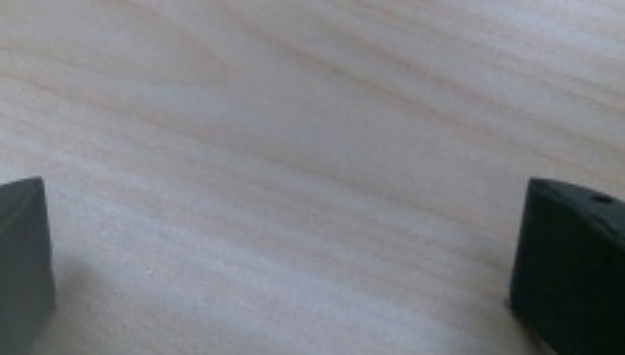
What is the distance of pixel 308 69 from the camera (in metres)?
0.128

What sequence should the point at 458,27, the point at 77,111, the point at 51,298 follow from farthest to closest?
the point at 458,27
the point at 77,111
the point at 51,298

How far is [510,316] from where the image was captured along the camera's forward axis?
0.107m

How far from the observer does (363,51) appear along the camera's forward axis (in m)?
0.132

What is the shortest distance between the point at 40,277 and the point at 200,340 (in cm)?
3.0

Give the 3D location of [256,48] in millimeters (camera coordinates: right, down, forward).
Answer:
(-13, -29, 129)

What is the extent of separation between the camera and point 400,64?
5.18 inches

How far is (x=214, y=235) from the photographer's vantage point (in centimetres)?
10.7

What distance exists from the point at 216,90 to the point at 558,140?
0.072 metres

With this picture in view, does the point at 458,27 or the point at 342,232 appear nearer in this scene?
the point at 342,232

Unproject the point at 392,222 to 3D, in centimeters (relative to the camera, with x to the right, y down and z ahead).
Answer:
(1.5, 0.9, 11.3)

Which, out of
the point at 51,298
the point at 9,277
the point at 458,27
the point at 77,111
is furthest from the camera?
the point at 458,27

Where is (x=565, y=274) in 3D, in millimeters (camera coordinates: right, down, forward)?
(35, 14, 86)

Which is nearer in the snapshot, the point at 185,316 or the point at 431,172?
the point at 185,316

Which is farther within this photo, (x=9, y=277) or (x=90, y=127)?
(x=90, y=127)

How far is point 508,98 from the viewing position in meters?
0.130

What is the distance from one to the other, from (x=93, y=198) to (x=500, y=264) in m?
0.078

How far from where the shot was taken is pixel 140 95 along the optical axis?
0.119 m

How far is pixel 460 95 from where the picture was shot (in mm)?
129

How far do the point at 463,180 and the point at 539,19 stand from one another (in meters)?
0.050

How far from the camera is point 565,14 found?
14.4cm

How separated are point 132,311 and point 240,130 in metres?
0.043
